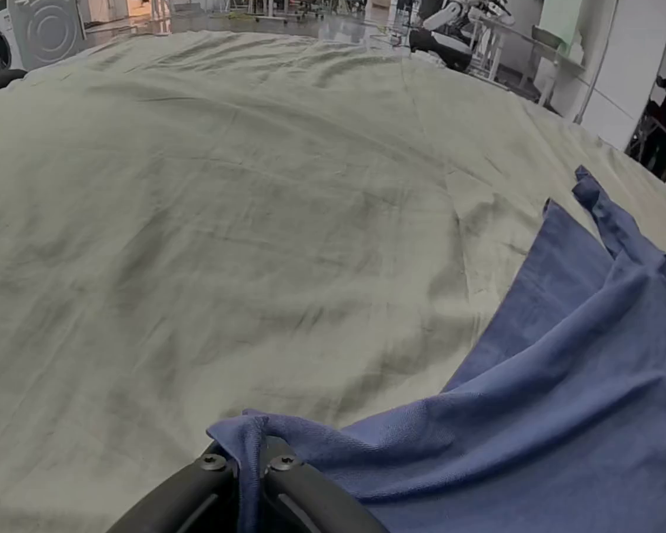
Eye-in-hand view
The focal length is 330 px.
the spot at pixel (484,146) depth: 39.2 centimetres
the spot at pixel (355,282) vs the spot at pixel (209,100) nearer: the spot at pixel (355,282)
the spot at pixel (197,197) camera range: 21.7 centimetres
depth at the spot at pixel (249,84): 40.2 centimetres
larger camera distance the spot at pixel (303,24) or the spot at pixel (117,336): the spot at pixel (303,24)
